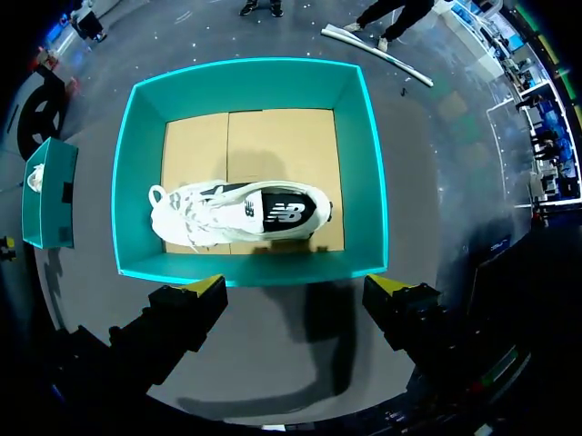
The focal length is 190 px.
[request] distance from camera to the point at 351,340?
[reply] 34.8 cm.
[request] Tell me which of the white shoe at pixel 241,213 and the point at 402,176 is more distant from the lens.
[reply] The point at 402,176.
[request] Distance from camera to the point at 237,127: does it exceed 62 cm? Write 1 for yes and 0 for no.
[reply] 0
